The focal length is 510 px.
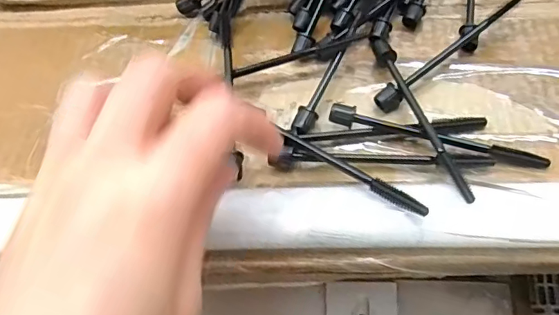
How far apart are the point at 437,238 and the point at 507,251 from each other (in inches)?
1.19

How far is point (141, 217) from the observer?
0.457ft

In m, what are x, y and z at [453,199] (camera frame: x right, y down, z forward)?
(0.071, 0.017, 0.204)

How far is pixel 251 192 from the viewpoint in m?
0.219

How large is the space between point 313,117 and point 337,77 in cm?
3.2

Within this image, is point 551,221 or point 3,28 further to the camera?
point 3,28

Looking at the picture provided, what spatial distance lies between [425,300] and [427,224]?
0.092 metres

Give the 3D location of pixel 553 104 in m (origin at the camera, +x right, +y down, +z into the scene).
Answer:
(0.133, -0.025, 0.236)

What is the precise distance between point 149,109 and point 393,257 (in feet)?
0.372

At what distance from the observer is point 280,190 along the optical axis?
0.219m

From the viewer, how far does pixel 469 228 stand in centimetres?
19.9

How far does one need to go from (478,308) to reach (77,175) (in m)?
0.221

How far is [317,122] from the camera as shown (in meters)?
0.247

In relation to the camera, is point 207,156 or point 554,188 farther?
point 554,188

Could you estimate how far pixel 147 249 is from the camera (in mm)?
138

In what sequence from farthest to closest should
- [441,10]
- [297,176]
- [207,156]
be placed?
1. [441,10]
2. [297,176]
3. [207,156]

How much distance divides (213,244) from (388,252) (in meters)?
0.071

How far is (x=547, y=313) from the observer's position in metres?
0.250

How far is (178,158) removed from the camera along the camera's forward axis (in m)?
0.150

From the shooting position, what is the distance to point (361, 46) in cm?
27.7

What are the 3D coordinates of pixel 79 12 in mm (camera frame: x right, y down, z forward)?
(-121, -89, 318)

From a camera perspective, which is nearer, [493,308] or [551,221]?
[551,221]

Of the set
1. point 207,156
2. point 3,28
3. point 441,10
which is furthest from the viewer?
point 3,28
